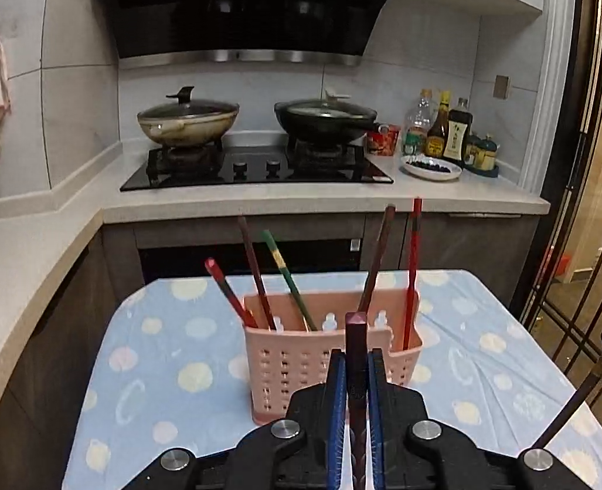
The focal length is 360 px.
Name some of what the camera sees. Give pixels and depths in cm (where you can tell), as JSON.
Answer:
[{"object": "pink perforated utensil basket", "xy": [297, 371], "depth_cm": 33.3}, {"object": "gas hob", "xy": [256, 169], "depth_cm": 102.6}, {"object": "dark maroon chopstick", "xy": [357, 471]}]

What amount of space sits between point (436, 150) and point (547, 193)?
0.43 metres

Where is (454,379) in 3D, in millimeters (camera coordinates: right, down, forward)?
(204, 182, 432)

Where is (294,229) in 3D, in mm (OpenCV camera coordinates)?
(-16, -38, 899)

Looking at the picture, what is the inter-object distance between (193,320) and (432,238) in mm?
710

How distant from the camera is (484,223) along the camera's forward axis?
0.97 metres

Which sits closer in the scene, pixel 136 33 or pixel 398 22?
pixel 136 33

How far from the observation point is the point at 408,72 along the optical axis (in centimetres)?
129.1

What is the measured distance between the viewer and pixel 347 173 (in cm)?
101.8

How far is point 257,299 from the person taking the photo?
356 millimetres

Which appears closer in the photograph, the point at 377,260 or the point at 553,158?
the point at 377,260

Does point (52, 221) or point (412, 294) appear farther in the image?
point (52, 221)

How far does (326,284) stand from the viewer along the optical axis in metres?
0.62

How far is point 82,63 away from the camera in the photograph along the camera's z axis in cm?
81.3

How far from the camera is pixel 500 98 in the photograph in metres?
1.16

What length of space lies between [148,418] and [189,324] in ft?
0.57

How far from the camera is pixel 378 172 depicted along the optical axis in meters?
1.04

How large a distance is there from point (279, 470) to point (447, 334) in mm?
510
